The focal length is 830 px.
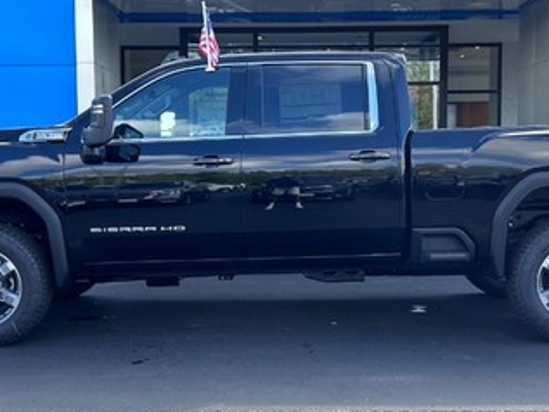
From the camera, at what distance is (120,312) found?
7.59 m

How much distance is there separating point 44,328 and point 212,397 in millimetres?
2389

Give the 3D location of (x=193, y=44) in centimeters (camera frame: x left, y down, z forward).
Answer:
(161, -320, 1644)

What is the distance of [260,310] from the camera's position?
25.1ft

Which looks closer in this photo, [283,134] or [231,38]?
[283,134]

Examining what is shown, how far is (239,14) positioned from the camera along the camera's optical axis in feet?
49.0

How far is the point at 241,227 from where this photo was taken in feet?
20.0

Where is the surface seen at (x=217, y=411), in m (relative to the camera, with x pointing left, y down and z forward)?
(0.34, 1.21, 4.92)

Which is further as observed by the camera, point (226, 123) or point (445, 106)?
point (445, 106)

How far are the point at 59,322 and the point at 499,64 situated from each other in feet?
40.5

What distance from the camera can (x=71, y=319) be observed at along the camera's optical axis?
731 cm

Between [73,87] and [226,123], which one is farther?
[73,87]

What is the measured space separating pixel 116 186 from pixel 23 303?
3.68 feet

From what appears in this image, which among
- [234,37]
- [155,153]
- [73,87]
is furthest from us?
[234,37]

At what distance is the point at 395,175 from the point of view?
6068 mm

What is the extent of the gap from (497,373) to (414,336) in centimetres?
107

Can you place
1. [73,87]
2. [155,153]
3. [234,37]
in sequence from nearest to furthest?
[155,153] < [73,87] < [234,37]

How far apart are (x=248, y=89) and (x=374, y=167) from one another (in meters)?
1.13

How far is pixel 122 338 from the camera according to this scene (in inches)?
261

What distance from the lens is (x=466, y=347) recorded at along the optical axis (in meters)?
6.26

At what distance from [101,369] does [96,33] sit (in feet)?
27.4

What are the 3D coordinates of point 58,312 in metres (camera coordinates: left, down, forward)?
(1.97, 0.97, 7.59)

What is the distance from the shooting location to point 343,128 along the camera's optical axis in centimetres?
622
